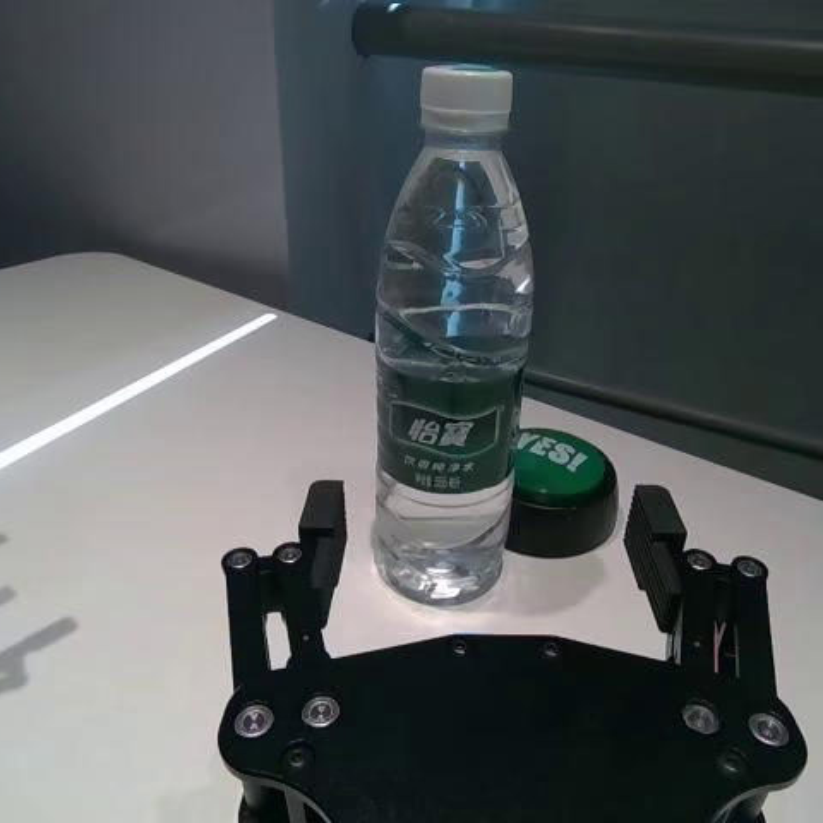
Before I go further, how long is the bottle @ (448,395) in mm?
Roughly 227 mm.
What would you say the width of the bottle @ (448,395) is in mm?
Roughly 61 mm.
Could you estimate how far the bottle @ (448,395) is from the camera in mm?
Roughly 264 mm.
